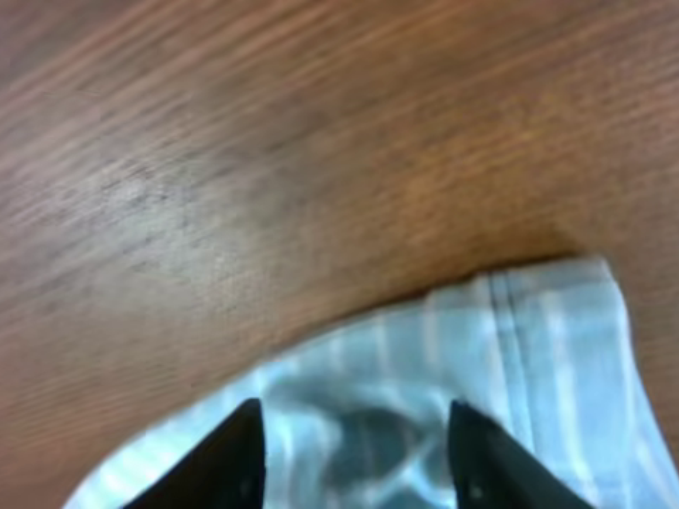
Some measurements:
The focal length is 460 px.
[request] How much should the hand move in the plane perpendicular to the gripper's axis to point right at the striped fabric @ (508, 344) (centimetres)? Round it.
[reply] right: 3 cm, up: 2 cm
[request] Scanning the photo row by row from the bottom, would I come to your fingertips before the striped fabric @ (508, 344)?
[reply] yes
